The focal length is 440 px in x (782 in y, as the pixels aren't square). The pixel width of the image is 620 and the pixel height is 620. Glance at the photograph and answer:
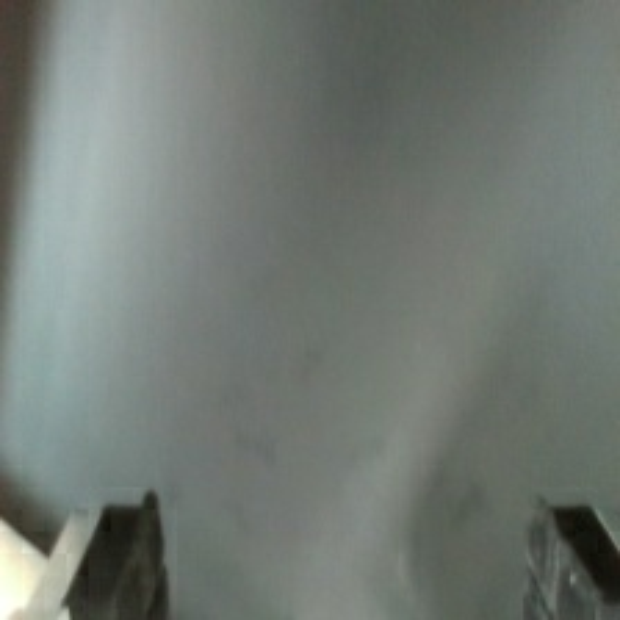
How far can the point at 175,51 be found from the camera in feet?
0.438

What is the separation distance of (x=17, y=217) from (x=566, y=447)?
20.1 centimetres

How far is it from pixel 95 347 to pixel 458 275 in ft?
0.441

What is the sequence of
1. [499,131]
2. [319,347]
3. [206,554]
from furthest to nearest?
[206,554] > [319,347] > [499,131]

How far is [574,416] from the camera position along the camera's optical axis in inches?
5.97

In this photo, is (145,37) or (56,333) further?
(56,333)

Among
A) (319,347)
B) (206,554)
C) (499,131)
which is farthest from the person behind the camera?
(206,554)

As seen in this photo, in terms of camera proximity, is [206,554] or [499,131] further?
[206,554]

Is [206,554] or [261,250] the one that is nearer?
[261,250]

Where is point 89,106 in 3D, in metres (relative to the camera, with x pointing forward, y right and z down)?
(0.142, -0.073, -0.036)

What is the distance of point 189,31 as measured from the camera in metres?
0.131

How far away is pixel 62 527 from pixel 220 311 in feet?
0.349

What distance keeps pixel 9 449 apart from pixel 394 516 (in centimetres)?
16.5

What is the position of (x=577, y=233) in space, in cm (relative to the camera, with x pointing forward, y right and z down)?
(13.4, 8.0, -1.2)

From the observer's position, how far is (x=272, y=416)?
16.8cm

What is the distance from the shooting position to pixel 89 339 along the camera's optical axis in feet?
0.551

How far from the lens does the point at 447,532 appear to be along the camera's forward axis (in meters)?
0.173

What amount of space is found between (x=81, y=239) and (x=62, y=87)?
0.030 metres

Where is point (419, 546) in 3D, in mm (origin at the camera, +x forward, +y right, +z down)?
(177, 42, 55)

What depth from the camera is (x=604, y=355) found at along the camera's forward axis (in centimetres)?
14.4

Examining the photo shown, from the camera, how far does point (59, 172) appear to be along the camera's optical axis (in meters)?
0.150

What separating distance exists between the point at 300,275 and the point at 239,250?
2.1 centimetres

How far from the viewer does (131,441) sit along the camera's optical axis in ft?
0.591
